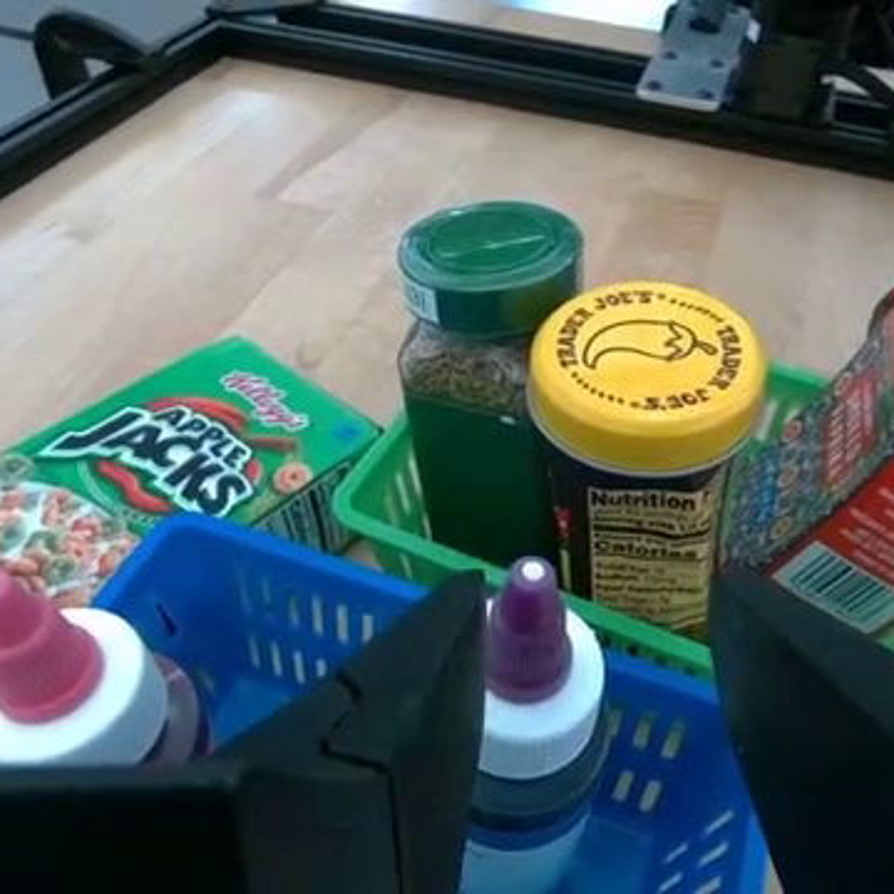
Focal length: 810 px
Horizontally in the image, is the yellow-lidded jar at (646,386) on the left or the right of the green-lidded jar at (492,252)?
right
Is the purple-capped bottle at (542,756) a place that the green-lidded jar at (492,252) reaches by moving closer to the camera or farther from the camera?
closer
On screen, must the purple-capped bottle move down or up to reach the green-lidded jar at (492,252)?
up
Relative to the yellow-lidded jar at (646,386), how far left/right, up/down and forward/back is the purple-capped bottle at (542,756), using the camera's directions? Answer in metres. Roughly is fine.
0.02 left; 0.06 down; 0.03 back
